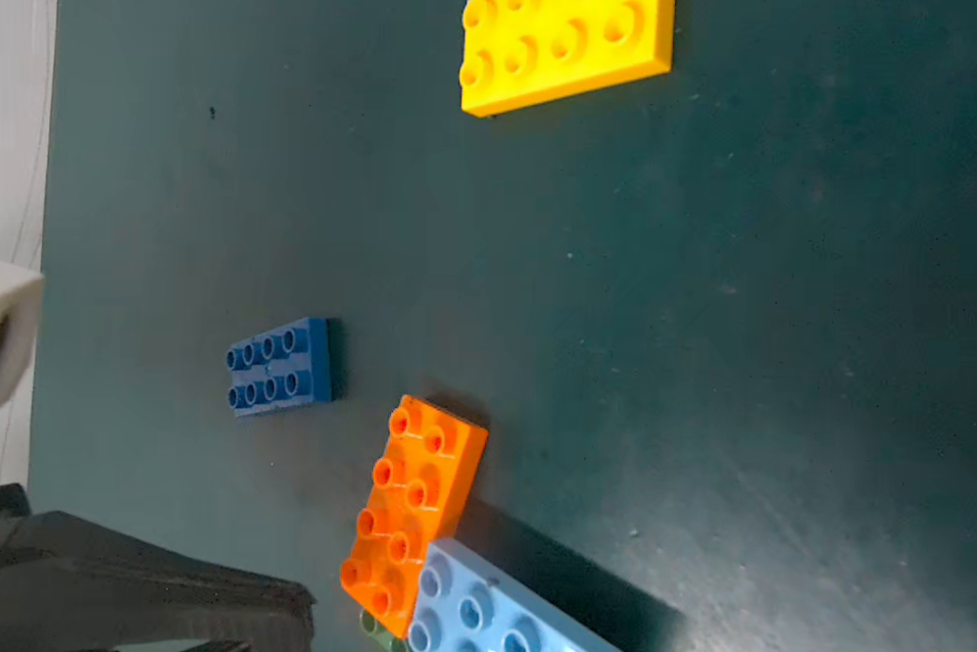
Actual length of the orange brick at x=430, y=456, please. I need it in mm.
67

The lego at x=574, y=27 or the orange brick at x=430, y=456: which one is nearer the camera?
lego

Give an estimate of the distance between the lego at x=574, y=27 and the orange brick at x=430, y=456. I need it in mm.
120

